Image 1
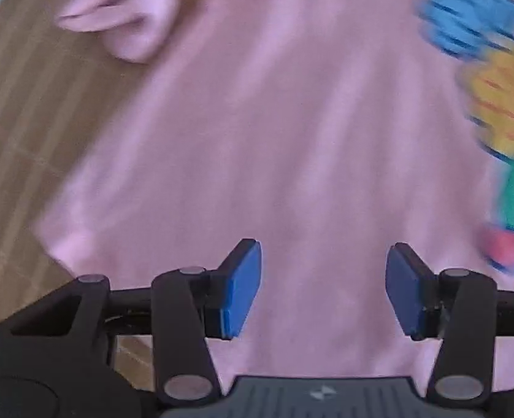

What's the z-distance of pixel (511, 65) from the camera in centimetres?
23.0 cm

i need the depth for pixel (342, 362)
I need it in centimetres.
22.0 cm

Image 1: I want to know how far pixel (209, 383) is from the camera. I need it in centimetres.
6.8 cm

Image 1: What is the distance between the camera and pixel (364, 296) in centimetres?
22.3 cm

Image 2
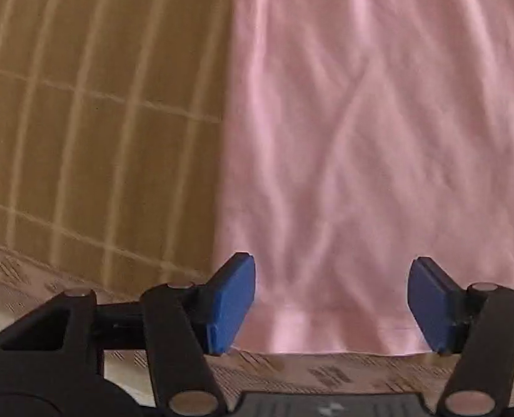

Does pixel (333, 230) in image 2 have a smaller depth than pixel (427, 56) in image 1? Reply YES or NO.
YES

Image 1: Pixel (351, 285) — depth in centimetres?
22.5 cm

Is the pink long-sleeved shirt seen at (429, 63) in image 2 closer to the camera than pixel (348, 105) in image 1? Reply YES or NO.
YES

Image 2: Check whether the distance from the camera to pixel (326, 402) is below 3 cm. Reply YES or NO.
NO

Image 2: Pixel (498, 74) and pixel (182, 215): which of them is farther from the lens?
pixel (182, 215)

